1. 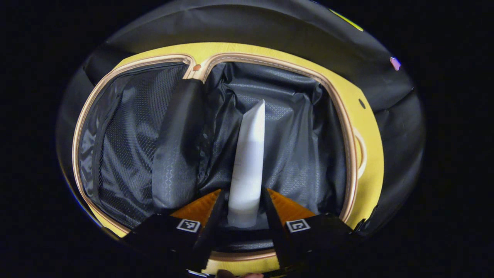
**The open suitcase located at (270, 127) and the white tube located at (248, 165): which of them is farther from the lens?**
the open suitcase

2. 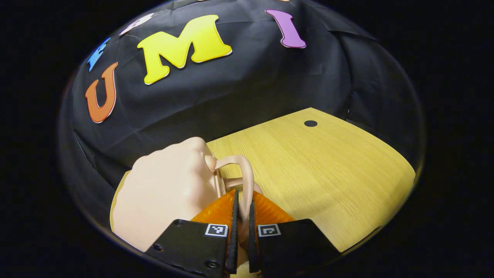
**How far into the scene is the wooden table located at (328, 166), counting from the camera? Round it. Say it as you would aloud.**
twenty-six centimetres

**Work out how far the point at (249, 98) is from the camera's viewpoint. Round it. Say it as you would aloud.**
forty-one centimetres

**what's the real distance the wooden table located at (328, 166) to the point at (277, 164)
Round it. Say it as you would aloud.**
fourteen centimetres

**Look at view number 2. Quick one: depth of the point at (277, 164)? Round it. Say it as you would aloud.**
thirty-two centimetres

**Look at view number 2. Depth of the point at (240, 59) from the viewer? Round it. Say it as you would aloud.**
thirty-three centimetres

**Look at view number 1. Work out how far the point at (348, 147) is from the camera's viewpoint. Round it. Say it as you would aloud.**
thirteen centimetres

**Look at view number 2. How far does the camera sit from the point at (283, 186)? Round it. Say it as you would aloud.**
twenty-five centimetres

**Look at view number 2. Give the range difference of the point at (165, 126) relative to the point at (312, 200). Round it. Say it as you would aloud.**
seventeen centimetres

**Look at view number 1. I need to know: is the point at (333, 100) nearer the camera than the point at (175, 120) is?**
no

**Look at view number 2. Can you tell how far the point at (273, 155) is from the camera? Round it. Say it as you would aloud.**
thirty-six centimetres

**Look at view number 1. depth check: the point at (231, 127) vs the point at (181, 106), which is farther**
the point at (231, 127)

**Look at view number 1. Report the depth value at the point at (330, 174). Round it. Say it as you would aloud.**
fifteen centimetres

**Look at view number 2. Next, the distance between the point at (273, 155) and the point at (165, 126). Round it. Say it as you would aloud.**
thirty-nine centimetres

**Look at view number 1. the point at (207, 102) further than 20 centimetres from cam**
no

